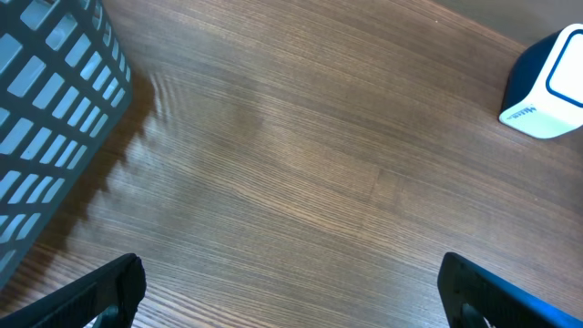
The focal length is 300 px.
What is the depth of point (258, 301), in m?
0.332
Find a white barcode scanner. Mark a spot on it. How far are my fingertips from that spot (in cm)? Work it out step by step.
Where the fingertips would meet: at (288, 269), depth ≈ 9.5 cm
White barcode scanner: at (543, 97), depth ≈ 37.0 cm
Forward = object depth - fingertip depth = 37.0 - 9.5 = 27.5 cm
Right of the fingertips ≈ 32.0 cm
Down from the fingertips ≈ -12.0 cm
Total distance = sqrt(forward^2 + right^2 + down^2) = sqrt(27.5^2 + 32.0^2 + (-12.0)^2) = 43.9 cm
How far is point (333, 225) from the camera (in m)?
0.361
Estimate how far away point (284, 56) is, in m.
0.391
